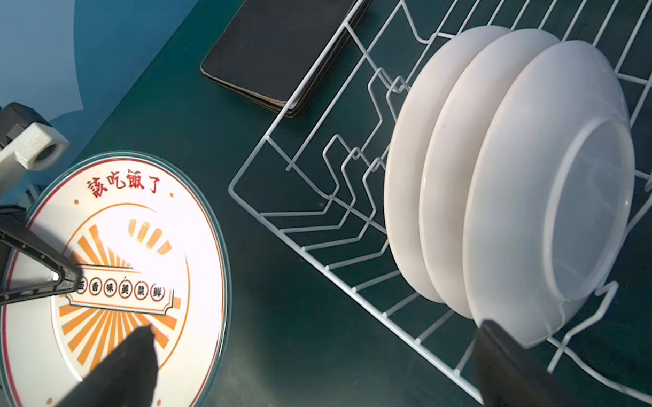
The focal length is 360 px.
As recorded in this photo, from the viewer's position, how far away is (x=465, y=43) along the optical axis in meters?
0.226

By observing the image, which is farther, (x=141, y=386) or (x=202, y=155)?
(x=202, y=155)

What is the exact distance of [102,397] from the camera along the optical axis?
78 millimetres

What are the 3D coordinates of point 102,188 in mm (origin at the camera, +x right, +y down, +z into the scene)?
(-172, -12, 269)

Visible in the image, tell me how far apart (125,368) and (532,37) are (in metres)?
0.264

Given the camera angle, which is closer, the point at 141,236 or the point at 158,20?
the point at 141,236

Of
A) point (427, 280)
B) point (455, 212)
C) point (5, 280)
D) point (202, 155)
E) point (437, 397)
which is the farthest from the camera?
point (202, 155)

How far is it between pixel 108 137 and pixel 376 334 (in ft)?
1.897

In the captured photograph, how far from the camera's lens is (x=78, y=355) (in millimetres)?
273

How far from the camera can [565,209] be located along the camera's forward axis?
21.7 cm

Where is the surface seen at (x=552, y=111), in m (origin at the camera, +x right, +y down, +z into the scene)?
(0.127, -0.050, 0.204)

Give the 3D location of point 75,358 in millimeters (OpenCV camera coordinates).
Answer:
(-182, 103, 273)

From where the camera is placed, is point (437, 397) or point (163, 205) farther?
point (437, 397)

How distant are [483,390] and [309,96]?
0.412 metres

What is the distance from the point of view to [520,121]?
0.199 meters

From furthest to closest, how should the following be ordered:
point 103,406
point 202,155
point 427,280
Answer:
point 202,155 > point 427,280 > point 103,406

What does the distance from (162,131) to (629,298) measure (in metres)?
0.613

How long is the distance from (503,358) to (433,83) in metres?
0.168

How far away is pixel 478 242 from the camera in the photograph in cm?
20.8

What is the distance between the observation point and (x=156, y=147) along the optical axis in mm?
580

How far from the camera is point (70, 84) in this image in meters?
0.643

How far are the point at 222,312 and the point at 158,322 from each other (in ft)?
0.204

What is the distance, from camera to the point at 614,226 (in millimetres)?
264
